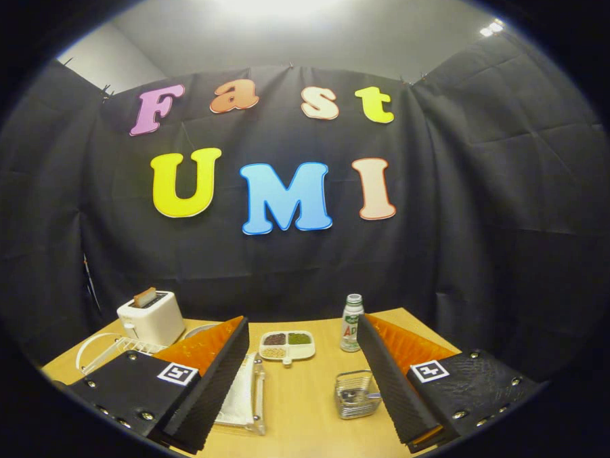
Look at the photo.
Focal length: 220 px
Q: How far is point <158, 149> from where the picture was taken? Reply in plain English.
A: The camera is separated from point <158, 149> by 0.753 m.
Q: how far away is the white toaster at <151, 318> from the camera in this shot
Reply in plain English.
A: Measured from the camera, the white toaster at <151, 318> is 0.430 m away.
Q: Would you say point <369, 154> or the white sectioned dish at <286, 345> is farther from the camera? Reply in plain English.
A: Of point <369, 154> and the white sectioned dish at <286, 345>, the one with the larger depth is point <369, 154>.
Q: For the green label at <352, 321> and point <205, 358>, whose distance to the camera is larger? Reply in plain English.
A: Between the green label at <352, 321> and point <205, 358>, the object deeper in the scene is the green label at <352, 321>.
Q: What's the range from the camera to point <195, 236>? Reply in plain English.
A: The camera sees point <195, 236> at a depth of 0.777 m.
